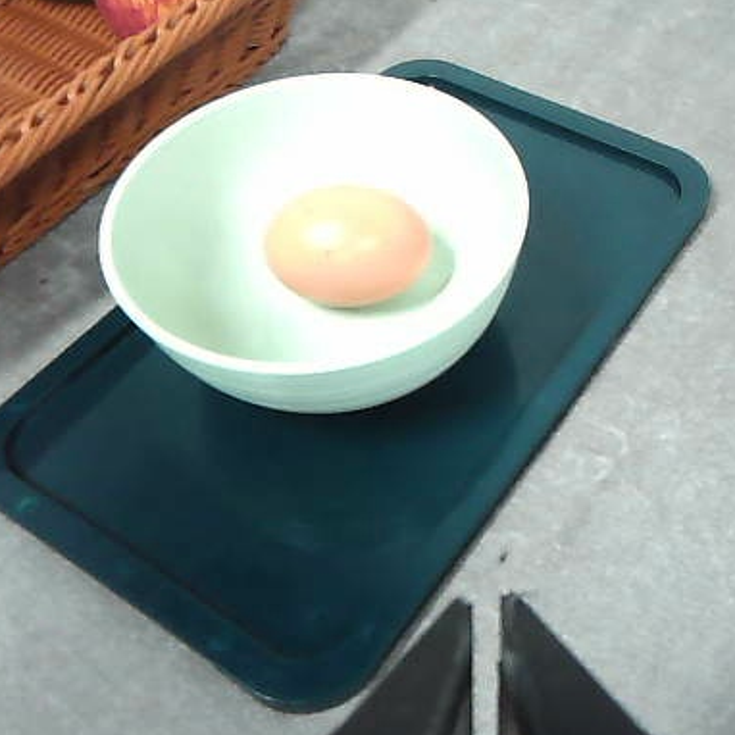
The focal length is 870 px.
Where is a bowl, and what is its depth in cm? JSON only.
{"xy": [191, 208], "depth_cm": 29.4}
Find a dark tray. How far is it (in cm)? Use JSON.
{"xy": [285, 539], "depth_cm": 27.5}
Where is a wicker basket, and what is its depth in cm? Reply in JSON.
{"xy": [64, 101], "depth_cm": 30.6}
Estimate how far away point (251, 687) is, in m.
0.245
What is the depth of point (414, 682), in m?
0.097
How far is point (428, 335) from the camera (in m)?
0.249
